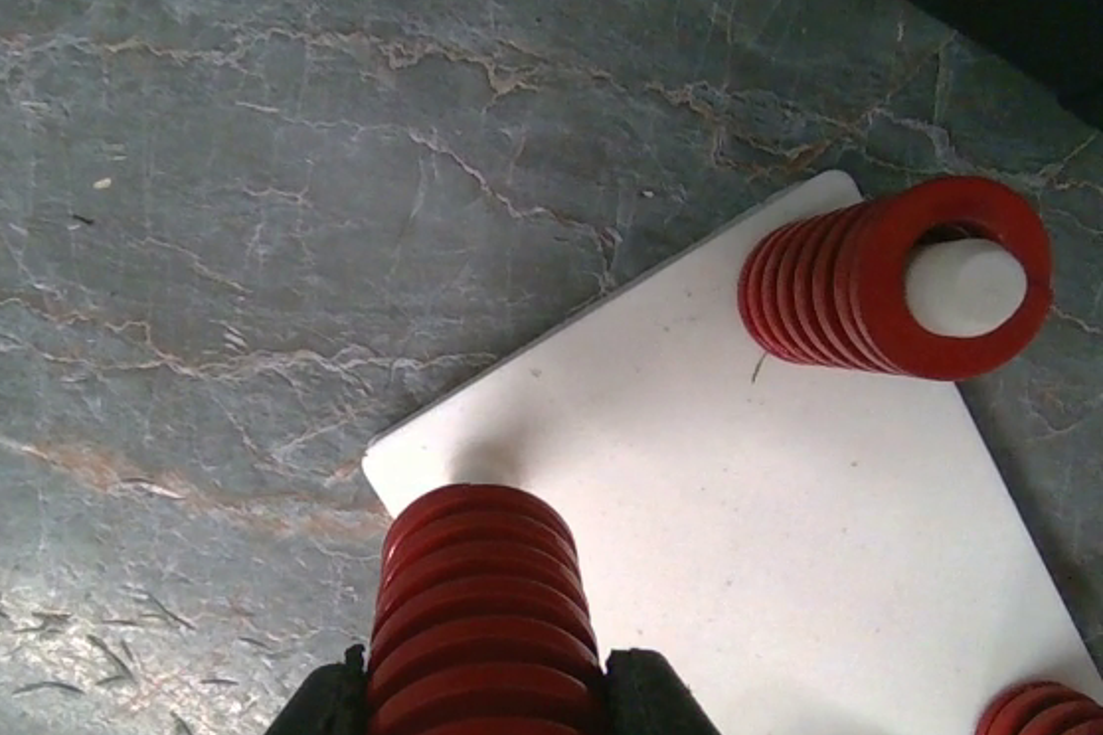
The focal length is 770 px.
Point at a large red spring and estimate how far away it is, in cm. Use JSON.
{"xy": [823, 279], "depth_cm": 12.3}
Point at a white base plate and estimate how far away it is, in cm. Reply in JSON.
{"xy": [807, 534], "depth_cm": 17.2}
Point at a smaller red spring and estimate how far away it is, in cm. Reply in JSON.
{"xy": [1038, 734], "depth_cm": 16.5}
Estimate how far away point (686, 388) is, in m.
0.165
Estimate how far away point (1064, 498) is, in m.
0.186
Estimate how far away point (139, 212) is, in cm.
17.3
